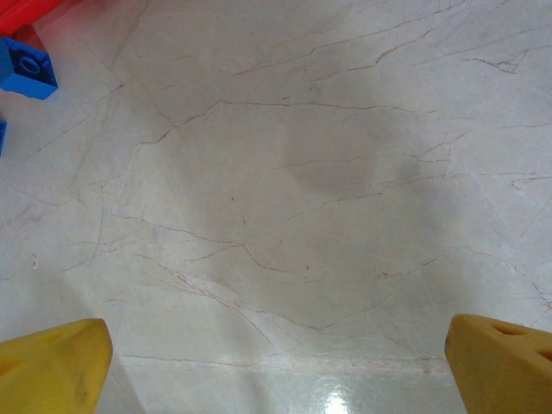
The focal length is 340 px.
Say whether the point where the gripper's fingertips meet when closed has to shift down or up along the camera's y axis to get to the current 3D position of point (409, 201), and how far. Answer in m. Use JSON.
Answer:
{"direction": "up", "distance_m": 0.038}

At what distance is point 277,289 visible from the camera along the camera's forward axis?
18.6 cm

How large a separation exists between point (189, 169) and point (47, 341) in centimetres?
14.4

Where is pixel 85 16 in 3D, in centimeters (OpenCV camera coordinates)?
(-13.8, -14.2, 24.9)

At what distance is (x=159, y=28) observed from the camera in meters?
0.22

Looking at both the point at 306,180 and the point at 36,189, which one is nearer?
the point at 306,180

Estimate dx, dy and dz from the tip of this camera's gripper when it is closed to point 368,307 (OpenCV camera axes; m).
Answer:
(0.046, 0.014, 0.074)

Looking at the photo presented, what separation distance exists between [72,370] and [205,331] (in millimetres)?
133

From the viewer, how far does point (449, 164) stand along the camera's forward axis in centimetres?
15.3

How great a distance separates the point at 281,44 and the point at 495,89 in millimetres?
108

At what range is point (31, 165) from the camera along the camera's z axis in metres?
0.27

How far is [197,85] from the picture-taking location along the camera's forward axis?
0.21m

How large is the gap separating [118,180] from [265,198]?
11.3 centimetres

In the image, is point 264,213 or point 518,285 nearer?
point 518,285

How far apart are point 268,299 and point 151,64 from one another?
17.0 cm

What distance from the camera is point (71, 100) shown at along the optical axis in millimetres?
255

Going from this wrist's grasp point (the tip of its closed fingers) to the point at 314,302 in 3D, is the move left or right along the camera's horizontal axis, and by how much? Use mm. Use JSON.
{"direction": "right", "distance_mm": 21}

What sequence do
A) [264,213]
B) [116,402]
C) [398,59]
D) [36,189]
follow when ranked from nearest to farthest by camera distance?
[398,59], [264,213], [116,402], [36,189]

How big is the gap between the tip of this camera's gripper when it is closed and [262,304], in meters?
0.10

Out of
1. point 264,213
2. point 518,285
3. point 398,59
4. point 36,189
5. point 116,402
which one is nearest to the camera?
point 518,285

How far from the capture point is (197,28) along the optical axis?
209 millimetres

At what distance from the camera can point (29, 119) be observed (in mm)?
275

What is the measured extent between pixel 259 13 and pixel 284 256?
0.14 meters

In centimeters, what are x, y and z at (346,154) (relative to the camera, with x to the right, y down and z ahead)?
(3.8, -2.7, 17.2)

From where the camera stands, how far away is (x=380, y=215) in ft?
0.54

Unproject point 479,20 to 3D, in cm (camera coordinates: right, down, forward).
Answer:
(9.2, -8.3, 14.9)

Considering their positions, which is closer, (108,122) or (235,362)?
(235,362)
